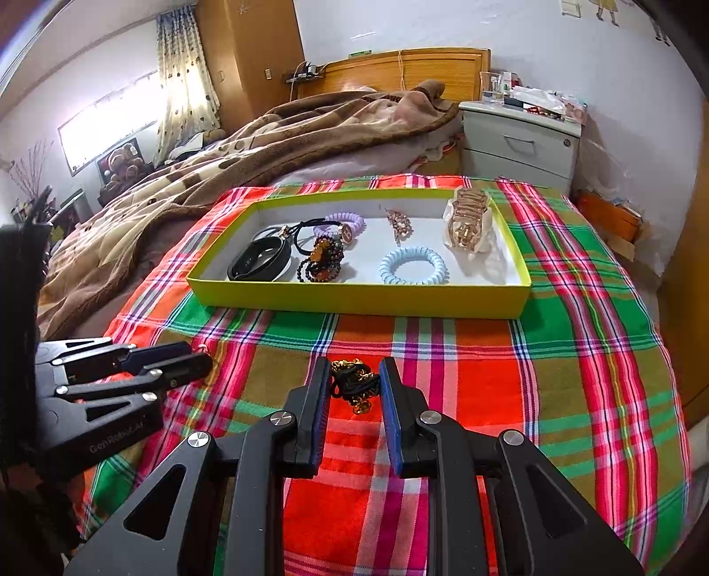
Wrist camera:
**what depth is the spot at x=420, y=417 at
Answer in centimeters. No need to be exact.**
In this image, the depth of the spot at x=420, y=417 is roughly 8 centimeters.

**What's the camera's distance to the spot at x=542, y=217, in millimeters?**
The depth of the spot at x=542, y=217 is 254 millimeters.

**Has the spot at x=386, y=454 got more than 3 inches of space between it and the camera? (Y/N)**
Y

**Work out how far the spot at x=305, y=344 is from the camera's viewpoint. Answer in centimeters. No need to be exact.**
In camera coordinates, the spot at x=305, y=344 has a depth of 19 centimeters.

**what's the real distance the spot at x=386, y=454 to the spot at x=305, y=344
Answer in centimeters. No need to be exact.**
Measured in 3D, the distance from the spot at x=386, y=454 to the spot at x=305, y=344 is 9 centimeters.

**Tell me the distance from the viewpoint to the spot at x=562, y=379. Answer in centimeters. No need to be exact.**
Measured from the camera, the spot at x=562, y=379 is 13 centimeters away.

